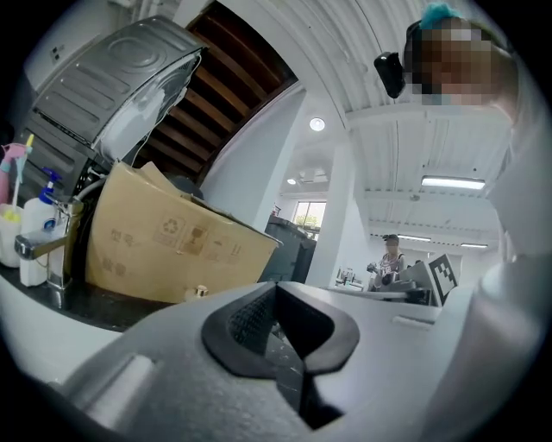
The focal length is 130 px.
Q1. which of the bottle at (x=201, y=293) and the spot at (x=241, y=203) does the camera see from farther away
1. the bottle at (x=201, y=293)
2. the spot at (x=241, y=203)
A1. 2

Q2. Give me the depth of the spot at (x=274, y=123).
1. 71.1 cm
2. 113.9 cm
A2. 2

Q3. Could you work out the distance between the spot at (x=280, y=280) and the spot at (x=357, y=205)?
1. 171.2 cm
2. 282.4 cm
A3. 2

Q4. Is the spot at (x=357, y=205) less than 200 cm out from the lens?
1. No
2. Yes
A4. 1

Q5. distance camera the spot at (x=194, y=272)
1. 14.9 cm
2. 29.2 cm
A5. 2

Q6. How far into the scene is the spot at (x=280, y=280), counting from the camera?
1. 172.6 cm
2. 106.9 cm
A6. 2

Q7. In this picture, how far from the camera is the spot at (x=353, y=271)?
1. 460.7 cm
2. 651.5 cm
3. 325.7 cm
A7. 1

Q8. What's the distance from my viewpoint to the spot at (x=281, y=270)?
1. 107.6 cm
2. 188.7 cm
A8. 1

